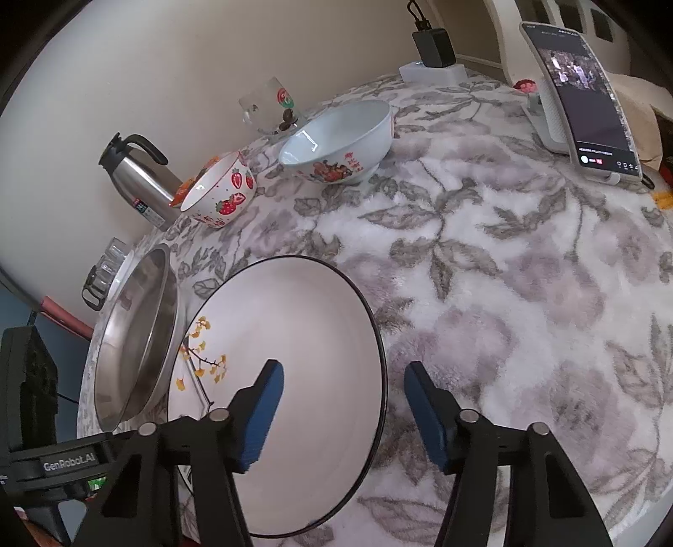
Q: Along the viewing direction, how far away is the point at (356,178)?
A. 45.1 cm
B. 20.8 cm
C. 97.8 cm
D. 212.4 cm
A: B
Q: Tell me the distance from the viewpoint to the point at (144,183).
A. 41.0 cm
B. 82.2 cm
C. 58.0 cm
A: A
Q: Need depth of the point at (528,247) from the camera.
A. 18.7 cm
B. 12.4 cm
A: B
Q: In terms of distance from the camera, does the point at (273,211) exceed the point at (305,371)?
A. Yes
B. No
A: A
